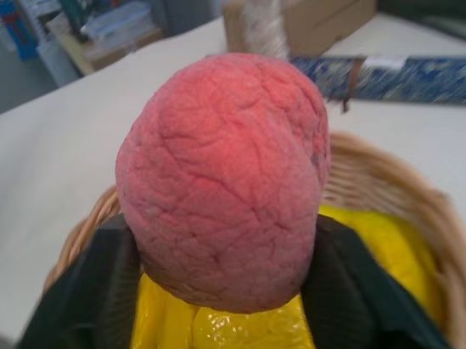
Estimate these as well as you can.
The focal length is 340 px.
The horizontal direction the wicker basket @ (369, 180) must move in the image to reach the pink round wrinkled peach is left.
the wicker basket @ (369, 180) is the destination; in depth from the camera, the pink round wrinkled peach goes farther
